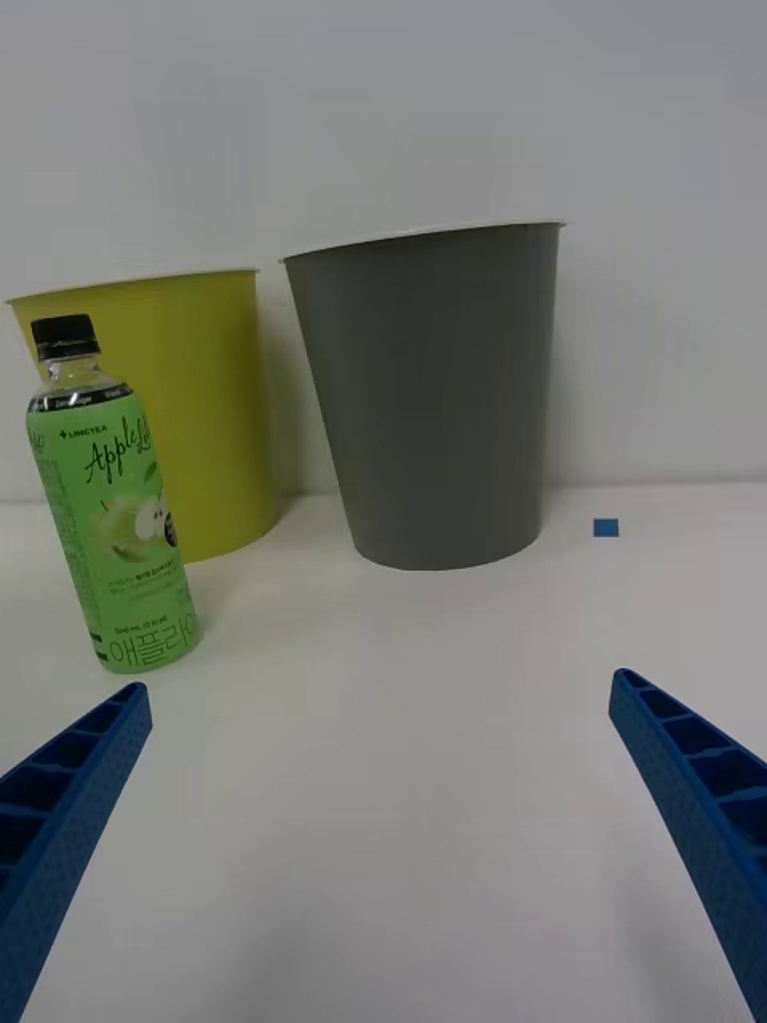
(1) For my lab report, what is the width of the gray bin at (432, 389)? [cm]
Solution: approximately 16.5 centimeters
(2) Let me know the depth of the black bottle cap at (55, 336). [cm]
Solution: approximately 32.5 centimeters
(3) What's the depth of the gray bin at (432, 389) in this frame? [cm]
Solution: approximately 41.3 centimeters
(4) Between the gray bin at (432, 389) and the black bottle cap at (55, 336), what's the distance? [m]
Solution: approximately 0.222 meters
